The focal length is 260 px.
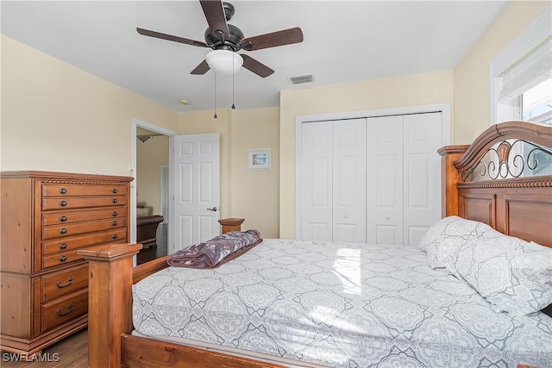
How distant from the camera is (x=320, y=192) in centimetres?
339

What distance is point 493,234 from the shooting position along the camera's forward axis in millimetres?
1420

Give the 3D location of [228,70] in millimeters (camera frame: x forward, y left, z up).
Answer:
(1836, 328, 795)

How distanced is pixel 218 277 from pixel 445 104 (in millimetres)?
2995

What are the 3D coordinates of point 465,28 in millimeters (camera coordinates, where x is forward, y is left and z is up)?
(2146, -1546, 1268)

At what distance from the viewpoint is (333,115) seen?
131 inches

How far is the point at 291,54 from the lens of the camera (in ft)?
8.41

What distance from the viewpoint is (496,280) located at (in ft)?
3.54

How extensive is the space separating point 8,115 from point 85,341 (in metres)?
2.00

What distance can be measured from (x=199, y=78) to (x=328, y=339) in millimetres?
3008

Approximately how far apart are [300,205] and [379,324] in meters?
2.46

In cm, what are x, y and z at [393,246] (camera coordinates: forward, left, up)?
(224, -100, -53)

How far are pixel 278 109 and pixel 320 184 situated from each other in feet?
5.06

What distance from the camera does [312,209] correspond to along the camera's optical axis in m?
3.41

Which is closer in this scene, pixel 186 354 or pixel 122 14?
pixel 186 354

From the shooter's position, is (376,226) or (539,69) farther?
(376,226)

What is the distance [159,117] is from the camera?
401 cm

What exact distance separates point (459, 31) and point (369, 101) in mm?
1108

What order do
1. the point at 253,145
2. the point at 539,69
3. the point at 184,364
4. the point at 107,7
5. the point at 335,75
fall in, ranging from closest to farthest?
the point at 184,364 < the point at 539,69 < the point at 107,7 < the point at 335,75 < the point at 253,145

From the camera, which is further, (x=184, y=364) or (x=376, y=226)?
(x=376, y=226)

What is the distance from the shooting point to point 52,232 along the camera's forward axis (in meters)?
2.05

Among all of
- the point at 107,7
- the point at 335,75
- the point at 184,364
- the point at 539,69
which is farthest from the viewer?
the point at 335,75

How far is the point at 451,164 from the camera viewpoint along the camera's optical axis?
2225 mm
